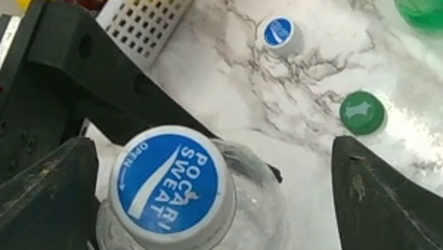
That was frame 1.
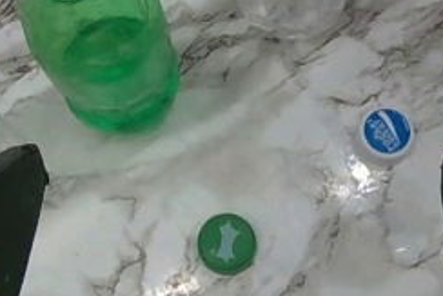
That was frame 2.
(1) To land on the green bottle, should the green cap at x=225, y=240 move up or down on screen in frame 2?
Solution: Up
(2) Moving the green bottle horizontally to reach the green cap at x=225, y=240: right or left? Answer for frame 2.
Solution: Right
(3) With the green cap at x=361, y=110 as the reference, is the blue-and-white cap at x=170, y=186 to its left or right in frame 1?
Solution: Left
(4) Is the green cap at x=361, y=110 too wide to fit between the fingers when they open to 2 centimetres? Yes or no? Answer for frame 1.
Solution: Yes
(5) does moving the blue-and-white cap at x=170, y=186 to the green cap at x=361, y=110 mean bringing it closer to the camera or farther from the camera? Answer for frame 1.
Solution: Farther
